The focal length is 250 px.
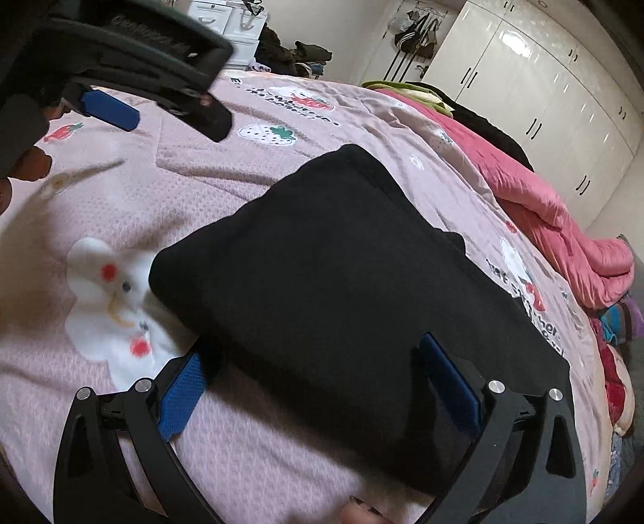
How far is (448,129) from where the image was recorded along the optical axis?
0.644 meters

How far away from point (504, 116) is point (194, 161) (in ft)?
8.813

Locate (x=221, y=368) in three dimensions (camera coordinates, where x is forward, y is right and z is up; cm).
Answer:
(9.8, -4.4, -4.6)

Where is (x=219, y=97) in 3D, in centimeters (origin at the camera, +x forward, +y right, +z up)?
(29.8, -15.7, 26.1)

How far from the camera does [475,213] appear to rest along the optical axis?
0.401 m

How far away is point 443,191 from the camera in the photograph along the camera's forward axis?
0.388 meters

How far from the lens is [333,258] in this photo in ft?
0.450

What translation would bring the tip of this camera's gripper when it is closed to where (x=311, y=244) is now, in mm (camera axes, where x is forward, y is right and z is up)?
(9, -6, 48)

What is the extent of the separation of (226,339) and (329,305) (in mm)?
51

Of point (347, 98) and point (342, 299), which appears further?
point (347, 98)

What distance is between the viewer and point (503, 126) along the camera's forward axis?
1609 mm

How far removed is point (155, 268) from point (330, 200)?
0.122 metres

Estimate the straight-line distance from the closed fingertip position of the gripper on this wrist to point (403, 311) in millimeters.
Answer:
47

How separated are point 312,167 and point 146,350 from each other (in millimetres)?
170

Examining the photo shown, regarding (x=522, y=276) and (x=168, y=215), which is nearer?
(x=168, y=215)

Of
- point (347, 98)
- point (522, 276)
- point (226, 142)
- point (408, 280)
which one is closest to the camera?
point (408, 280)

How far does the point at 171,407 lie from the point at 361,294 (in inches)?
4.08

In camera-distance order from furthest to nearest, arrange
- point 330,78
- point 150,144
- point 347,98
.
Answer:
point 330,78
point 347,98
point 150,144

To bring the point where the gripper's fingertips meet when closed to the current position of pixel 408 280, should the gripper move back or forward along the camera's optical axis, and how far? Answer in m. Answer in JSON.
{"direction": "forward", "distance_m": 0.023}

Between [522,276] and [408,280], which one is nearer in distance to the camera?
[408,280]

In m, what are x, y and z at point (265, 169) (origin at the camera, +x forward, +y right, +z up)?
(0.205, -0.048, 0.086)

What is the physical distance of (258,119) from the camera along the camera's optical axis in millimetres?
285

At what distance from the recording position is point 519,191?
578mm

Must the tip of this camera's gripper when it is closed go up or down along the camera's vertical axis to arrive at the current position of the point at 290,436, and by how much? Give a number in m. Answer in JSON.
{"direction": "down", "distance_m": 0.038}

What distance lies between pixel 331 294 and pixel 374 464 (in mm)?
90

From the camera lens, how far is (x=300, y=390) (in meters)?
0.092

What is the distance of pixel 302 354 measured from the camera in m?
0.098
